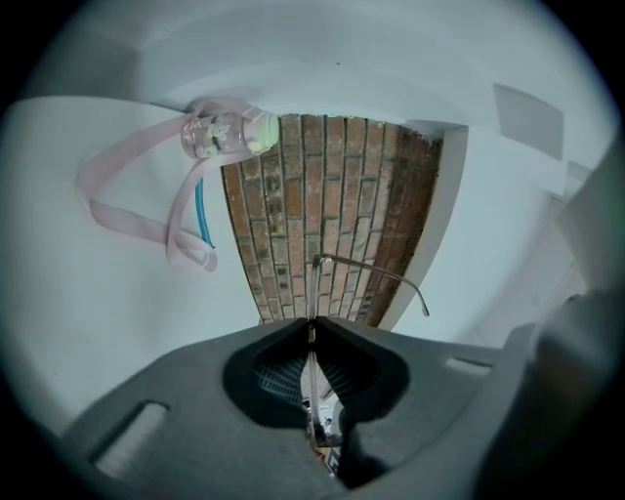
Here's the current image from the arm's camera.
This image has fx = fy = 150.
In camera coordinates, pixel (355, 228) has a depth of 19.8 inches.
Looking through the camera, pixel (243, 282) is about 21.4 inches away.
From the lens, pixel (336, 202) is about 17.7 inches away.
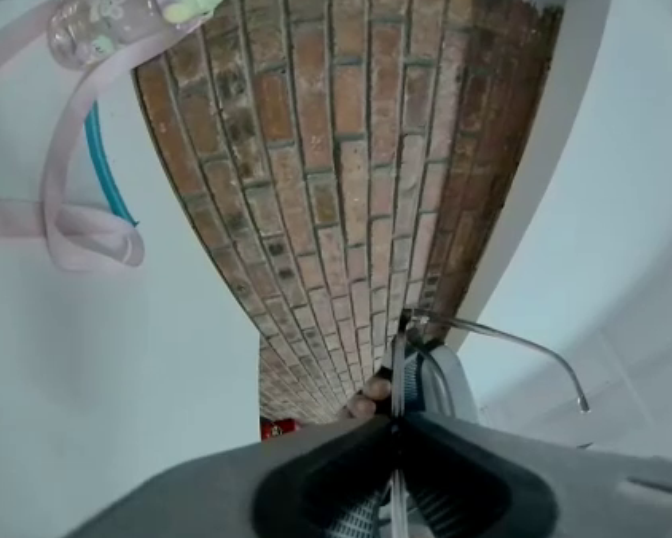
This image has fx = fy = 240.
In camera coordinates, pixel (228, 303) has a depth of 23.6 inches.
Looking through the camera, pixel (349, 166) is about 17.6 inches away.
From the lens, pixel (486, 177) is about 18.7 inches away.
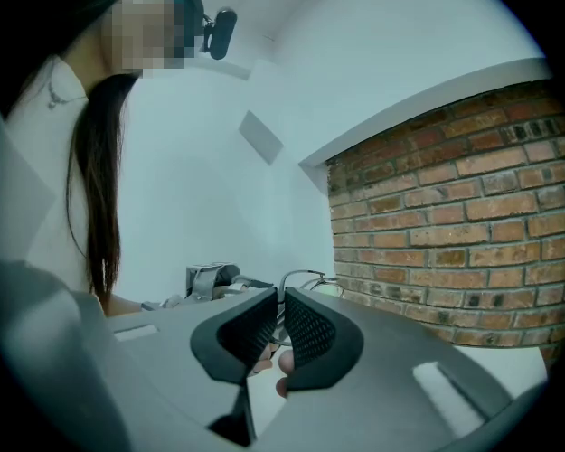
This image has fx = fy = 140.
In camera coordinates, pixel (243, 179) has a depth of 22.6 inches.
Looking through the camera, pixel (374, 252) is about 16.5 inches away.
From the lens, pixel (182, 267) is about 17.3 inches away.
